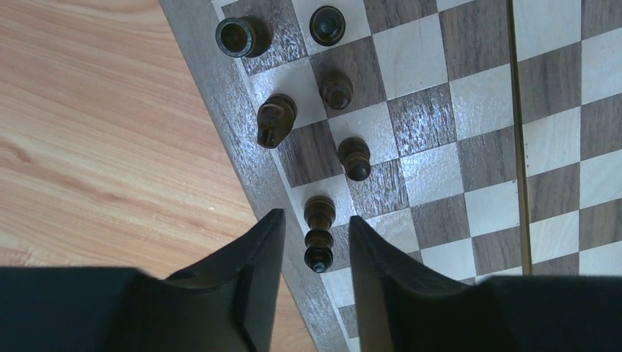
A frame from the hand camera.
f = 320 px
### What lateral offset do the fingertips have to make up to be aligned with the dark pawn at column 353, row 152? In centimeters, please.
Right 1.8 cm

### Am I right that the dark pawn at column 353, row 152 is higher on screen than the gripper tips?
Yes

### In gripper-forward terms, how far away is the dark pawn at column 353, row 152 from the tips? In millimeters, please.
About 25 mm

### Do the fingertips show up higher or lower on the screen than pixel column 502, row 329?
Higher

